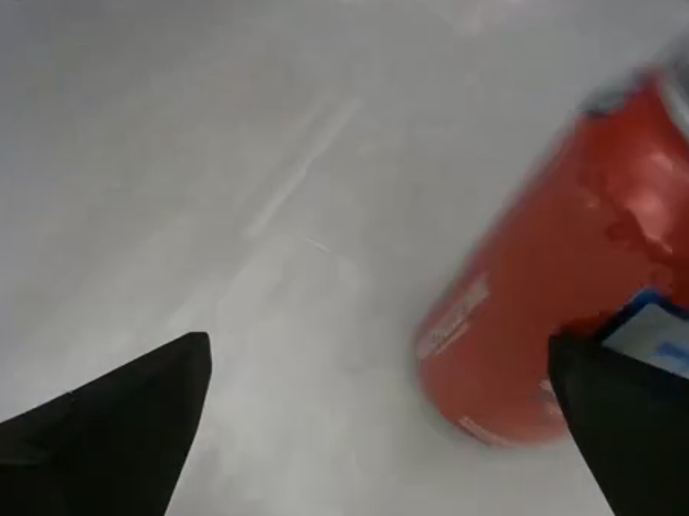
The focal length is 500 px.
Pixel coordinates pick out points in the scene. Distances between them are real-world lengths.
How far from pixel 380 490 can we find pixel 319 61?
21.1 centimetres

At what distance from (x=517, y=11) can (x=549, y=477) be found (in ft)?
0.968

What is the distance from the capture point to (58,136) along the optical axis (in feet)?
0.669

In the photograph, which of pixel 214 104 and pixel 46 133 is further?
pixel 214 104

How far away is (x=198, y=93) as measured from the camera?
234 millimetres

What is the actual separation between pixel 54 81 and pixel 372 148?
0.148m

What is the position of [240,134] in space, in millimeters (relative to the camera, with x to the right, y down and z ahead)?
(-48, -56, 225)

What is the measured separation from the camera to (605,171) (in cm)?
9.8

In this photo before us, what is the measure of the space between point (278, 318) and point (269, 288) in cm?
1.3

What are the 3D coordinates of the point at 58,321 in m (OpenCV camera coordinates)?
(-0.097, 0.022, 0.164)

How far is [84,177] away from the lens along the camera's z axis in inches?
7.71

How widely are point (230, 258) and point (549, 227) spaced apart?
0.393 ft

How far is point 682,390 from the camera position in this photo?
0.077m

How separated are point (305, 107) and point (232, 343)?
12.8 cm

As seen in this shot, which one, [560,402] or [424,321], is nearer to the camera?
[560,402]

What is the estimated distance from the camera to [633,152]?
94 millimetres

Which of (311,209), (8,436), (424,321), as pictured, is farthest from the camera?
(311,209)

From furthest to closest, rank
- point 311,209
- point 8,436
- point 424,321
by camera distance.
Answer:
point 311,209 > point 424,321 > point 8,436

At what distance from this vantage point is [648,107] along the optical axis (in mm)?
94

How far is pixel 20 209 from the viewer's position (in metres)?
0.182

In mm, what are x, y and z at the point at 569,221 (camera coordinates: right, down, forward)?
(48, -8, 106)

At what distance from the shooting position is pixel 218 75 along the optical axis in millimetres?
243

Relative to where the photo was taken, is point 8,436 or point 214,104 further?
point 214,104
